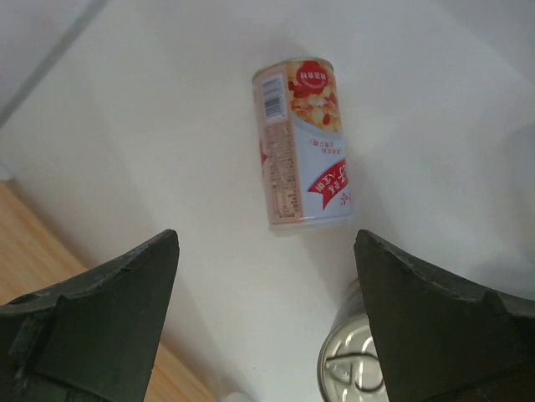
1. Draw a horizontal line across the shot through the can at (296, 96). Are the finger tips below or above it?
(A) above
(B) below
B
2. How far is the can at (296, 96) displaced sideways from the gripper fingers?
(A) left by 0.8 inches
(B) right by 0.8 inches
B
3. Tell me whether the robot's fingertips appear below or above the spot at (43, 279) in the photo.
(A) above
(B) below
A
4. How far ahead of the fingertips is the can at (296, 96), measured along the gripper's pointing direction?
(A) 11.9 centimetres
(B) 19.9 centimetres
A
